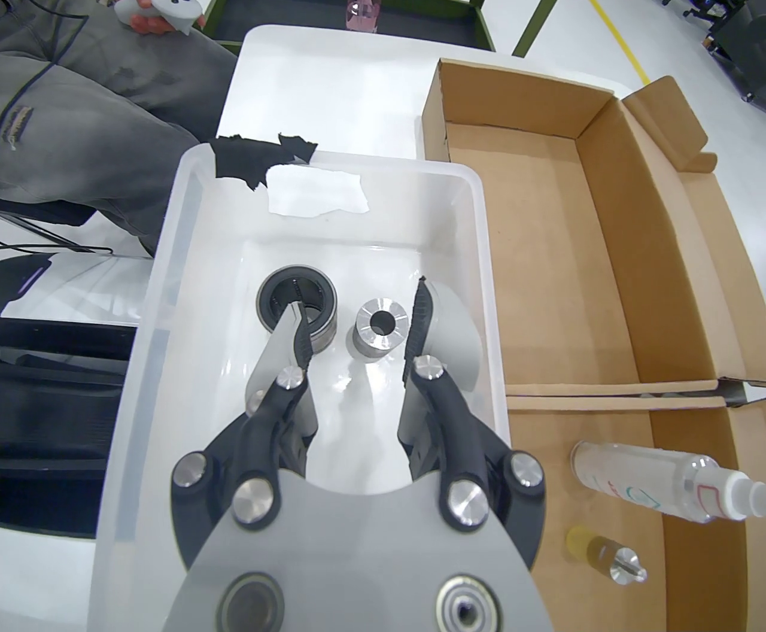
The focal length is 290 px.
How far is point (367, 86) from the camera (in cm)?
35.2
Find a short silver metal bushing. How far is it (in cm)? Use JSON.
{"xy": [379, 325], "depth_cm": 21.7}
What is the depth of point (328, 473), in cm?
22.0
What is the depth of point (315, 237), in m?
0.274
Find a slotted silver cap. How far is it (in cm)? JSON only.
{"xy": [605, 558], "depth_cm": 18.1}
